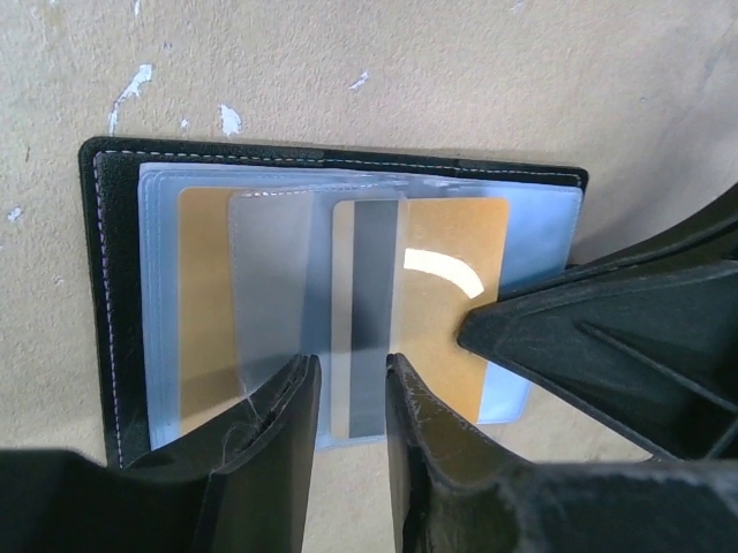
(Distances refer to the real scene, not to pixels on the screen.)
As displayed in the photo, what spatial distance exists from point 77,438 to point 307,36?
0.417 ft

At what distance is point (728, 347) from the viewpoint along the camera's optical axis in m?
0.143

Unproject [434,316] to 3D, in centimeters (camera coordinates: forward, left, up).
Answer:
(16.2, -2.1, -1.3)

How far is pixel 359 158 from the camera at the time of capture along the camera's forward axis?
14.3cm

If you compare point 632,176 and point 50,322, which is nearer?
point 50,322

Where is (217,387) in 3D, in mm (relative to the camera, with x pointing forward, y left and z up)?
(146, 44, -33)

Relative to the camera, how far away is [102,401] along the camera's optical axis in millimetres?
137

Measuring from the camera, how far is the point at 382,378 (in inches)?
6.50

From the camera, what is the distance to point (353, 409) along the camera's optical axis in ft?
0.547

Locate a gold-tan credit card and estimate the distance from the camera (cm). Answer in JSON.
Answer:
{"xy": [435, 347], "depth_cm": 16.6}

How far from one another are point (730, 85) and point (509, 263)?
134 mm

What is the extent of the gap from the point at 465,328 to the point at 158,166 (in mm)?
101

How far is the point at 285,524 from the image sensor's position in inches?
3.49

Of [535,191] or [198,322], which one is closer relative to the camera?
[198,322]

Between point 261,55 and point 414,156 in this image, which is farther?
point 414,156

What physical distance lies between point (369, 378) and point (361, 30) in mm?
104

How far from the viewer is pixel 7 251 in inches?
4.53

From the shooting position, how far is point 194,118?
0.121 m
